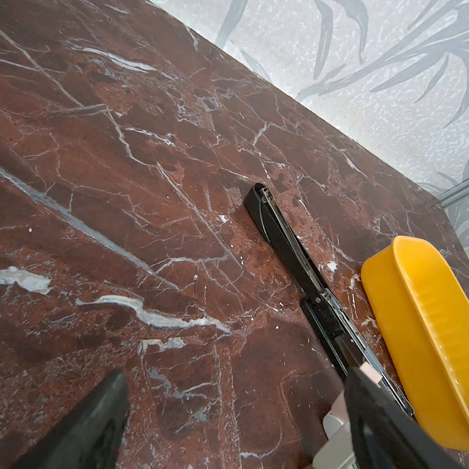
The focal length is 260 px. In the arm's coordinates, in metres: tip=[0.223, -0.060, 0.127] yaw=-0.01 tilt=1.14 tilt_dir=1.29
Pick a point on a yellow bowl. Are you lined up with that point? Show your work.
Yellow bowl: pixel (400, 271)
Going straight down, the gripper lands at: (142, 406)
Offset right in the image ≈ 0.271 m
Offset up in the image ≈ 0.135 m
Image right, in the arm's axes = (cos(yaw), sin(yaw)) = (cos(-0.01), sin(-0.01)) = (1.000, -0.010)
Image up, in the arm's axes = (-sin(yaw), cos(yaw)) = (0.010, 1.000)
Move = offset right × image right + offset up × image up = 0.271 × (1.000, -0.010) + 0.135 × (0.010, 1.000) = (0.272, 0.132) m
Goal = tip + move = (0.223, -0.060) + (0.272, 0.132) = (0.495, 0.072) m
Distance to move = √(0.272² + 0.132²) = 0.302 m
Lined up (within 0.02 m)? 0.302 ≥ 0.02, so no
